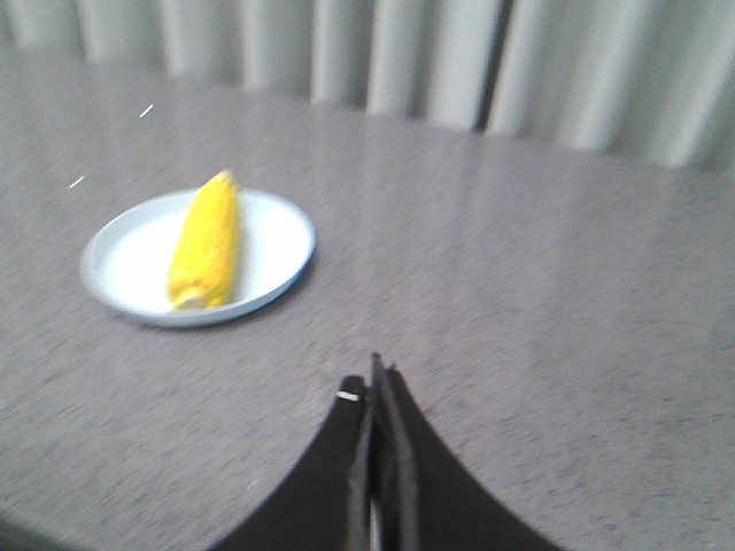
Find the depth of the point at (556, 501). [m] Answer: 0.329 m
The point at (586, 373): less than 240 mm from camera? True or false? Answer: false
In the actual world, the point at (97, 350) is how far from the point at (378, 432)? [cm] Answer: 37.4 cm
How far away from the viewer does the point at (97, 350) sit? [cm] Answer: 40.8 cm
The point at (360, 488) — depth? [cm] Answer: 7.4 cm
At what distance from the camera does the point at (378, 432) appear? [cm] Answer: 8.9 cm
